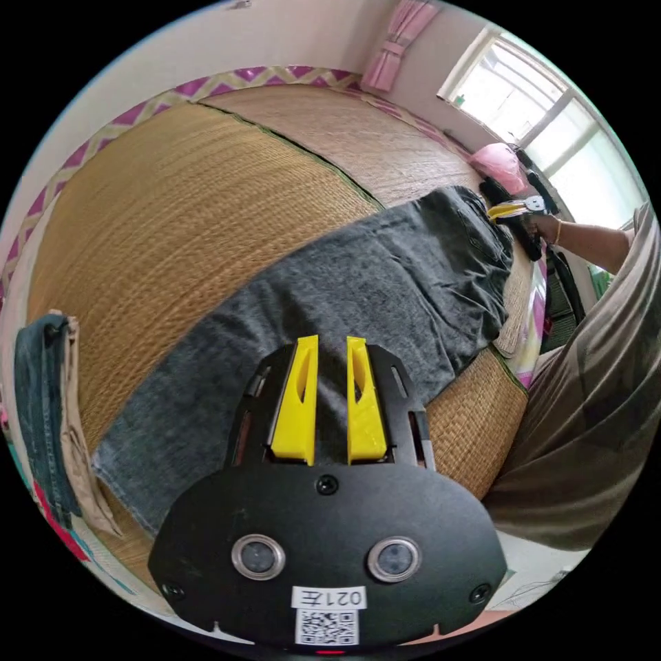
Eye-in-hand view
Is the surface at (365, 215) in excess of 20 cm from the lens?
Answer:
Yep
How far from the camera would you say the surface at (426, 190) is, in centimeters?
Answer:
Approximately 49.3 cm.
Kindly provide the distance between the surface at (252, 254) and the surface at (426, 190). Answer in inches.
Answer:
About 23.6 in.
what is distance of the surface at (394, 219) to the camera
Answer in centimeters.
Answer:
It's roughly 38.9 cm from the lens.
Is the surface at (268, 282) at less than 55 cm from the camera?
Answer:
Yep
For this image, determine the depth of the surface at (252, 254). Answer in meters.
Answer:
Somewhere near 0.300 m.
